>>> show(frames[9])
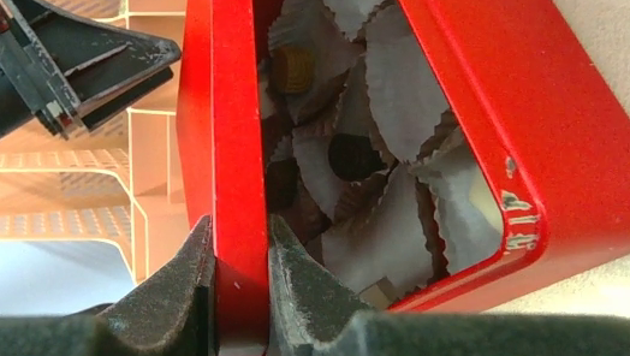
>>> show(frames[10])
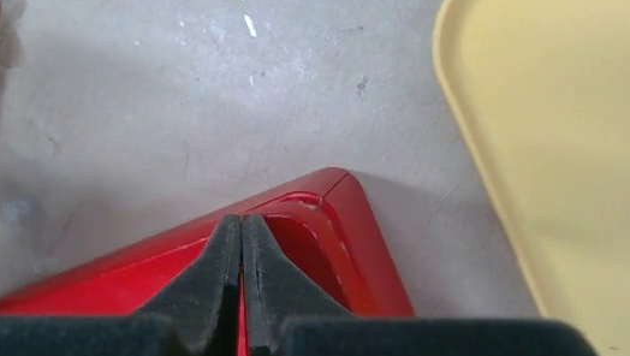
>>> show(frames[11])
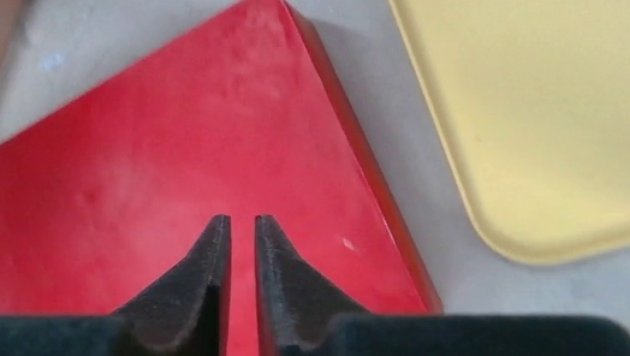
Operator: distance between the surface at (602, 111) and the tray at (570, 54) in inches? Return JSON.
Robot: {"answer_in": 1.3}
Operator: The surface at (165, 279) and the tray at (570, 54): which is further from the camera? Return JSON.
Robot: {"answer": "tray at (570, 54)"}
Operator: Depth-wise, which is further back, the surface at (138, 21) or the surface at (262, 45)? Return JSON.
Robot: {"answer": "surface at (138, 21)"}
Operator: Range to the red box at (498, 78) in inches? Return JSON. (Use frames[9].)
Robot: {"answer_in": 6.1}
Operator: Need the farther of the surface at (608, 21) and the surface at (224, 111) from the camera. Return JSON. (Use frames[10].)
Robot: {"answer": "surface at (224, 111)"}
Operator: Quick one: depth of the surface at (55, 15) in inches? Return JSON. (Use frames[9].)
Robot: {"answer_in": 11.9}
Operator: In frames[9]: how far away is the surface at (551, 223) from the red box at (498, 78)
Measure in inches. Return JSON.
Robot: {"answer_in": 1.7}
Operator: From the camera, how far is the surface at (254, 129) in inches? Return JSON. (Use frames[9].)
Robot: {"answer_in": 5.0}
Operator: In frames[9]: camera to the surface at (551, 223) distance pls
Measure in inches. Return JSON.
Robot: {"answer_in": 5.3}
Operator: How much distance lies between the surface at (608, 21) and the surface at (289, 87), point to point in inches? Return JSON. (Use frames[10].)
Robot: {"answer_in": 4.5}
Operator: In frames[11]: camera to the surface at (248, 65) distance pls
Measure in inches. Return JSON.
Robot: {"answer_in": 9.6}
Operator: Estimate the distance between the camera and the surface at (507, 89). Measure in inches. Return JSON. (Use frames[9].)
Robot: {"answer_in": 6.0}
